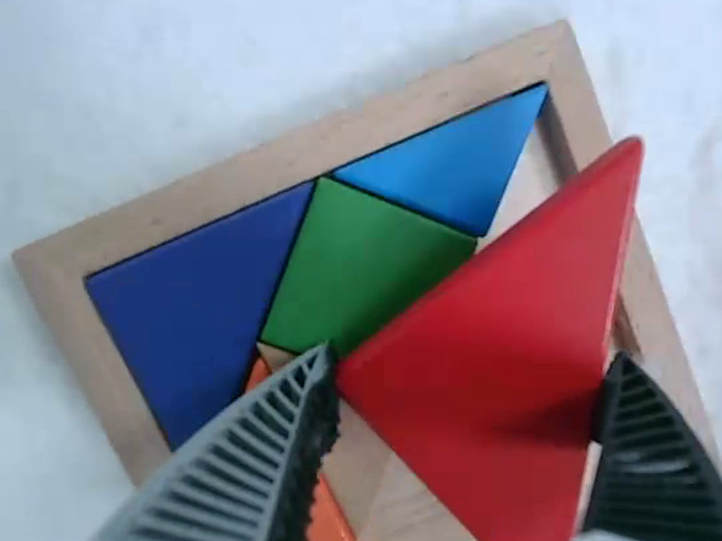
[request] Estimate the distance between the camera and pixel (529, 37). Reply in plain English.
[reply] The distance from the camera to pixel (529, 37) is 4.8 inches.
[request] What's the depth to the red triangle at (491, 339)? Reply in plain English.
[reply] The photo places the red triangle at (491, 339) at a depth of 4.2 inches.
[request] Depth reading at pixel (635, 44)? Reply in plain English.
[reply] In this image, the depth of pixel (635, 44) is roughly 5.3 inches.
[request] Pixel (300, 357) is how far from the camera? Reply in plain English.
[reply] The estimated depth of pixel (300, 357) from the camera is 4.5 inches.
